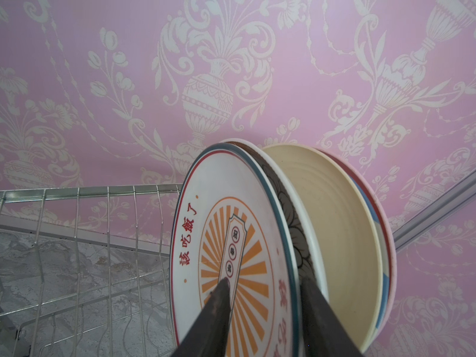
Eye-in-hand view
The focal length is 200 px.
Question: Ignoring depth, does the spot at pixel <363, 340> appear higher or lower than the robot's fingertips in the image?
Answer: Lower.

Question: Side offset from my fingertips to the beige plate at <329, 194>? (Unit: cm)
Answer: Right: 5.7 centimeters.

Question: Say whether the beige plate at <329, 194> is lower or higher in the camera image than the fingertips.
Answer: Higher.

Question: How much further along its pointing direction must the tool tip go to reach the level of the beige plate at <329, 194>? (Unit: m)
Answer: 0.082 meters.

